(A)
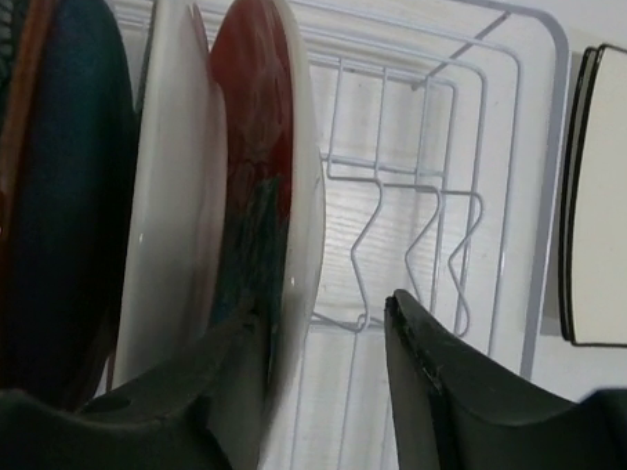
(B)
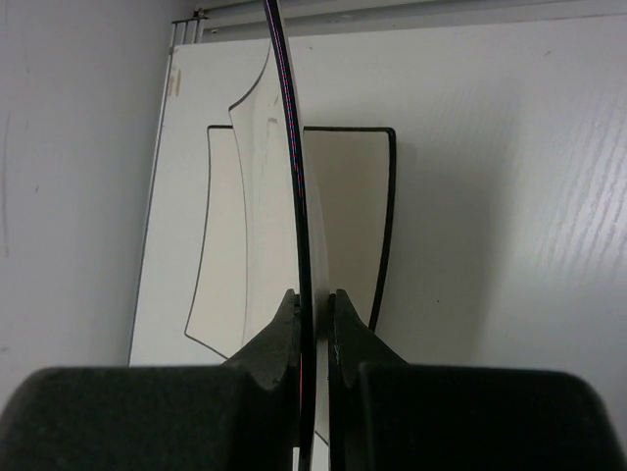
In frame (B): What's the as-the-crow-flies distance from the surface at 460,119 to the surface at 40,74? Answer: That's roughly 46.6cm.
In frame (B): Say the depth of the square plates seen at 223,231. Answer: It's about 38.4cm away.
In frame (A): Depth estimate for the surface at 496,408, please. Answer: Approximately 6.9cm.
